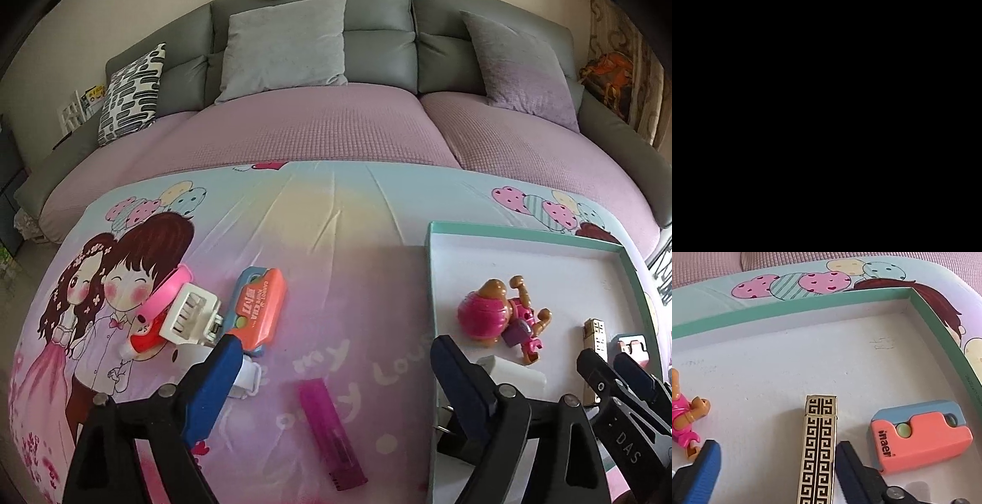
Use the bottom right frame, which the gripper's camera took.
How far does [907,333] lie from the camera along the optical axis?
22.1 cm

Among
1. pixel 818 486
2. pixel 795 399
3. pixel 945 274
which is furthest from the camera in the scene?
pixel 945 274

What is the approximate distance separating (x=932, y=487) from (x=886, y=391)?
7.9 cm

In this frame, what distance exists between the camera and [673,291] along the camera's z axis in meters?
0.286

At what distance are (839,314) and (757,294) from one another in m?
0.106

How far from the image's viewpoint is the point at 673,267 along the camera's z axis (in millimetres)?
357

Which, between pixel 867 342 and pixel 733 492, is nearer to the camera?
pixel 733 492

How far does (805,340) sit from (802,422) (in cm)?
7.8

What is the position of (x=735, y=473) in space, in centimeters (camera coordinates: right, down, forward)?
(-5.7, 6.2, 14.2)

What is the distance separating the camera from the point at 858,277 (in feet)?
0.933

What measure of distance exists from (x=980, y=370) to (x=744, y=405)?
0.675ft

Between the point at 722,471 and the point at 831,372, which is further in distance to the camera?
the point at 831,372

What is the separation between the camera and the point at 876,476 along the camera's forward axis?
8.5 centimetres

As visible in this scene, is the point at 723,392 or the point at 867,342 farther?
the point at 867,342

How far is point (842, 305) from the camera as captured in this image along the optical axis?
0.216m

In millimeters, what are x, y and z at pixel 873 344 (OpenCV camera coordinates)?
(42, -29, 211)

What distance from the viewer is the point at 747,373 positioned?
18.9cm

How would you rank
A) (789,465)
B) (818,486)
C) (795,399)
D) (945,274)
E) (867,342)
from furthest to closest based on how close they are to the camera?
(945,274)
(867,342)
(795,399)
(789,465)
(818,486)

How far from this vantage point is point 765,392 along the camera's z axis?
0.589ft

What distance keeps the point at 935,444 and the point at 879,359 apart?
0.088 m

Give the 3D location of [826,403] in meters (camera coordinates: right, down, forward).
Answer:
(0.000, 0.017, 0.157)

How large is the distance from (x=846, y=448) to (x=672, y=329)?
184 mm

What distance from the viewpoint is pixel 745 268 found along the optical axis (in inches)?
15.39
